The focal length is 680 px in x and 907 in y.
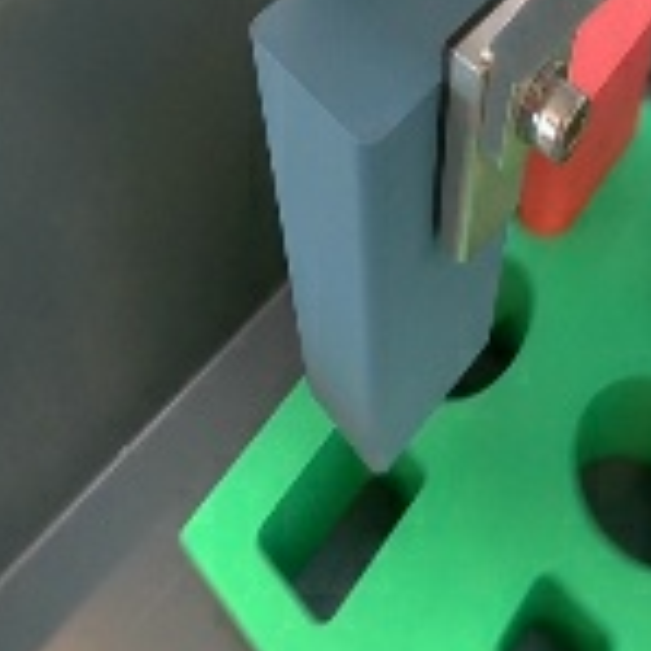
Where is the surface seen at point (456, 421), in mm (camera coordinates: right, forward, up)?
(46, 238, -25)

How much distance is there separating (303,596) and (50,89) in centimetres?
17.0

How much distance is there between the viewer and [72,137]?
259 millimetres

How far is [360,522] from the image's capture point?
10.98 inches

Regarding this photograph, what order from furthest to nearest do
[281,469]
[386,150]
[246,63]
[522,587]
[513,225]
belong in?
1. [246,63]
2. [513,225]
3. [281,469]
4. [522,587]
5. [386,150]

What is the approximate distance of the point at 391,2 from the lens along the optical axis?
11.6 cm

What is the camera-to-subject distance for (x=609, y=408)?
24.6 cm

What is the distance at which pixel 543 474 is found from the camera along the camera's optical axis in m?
0.225

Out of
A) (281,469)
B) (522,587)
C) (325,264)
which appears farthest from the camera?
(281,469)

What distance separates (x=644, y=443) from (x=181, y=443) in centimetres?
19.5

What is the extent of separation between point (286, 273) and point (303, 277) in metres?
0.186

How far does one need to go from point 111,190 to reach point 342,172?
18.4cm

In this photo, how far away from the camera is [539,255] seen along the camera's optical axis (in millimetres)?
260

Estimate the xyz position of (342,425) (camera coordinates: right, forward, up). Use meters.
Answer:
(0.005, 0.195, -0.021)

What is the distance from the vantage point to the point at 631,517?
10.29 inches

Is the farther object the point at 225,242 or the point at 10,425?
the point at 225,242

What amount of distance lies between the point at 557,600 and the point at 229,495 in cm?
11.3

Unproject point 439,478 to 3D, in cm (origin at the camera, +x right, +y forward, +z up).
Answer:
(3.9, 23.1, -3.9)

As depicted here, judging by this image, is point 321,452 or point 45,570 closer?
point 321,452

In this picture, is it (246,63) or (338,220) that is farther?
(246,63)

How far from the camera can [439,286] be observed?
0.150 meters

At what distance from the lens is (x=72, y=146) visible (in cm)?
26.0

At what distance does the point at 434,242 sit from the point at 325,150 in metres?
0.033
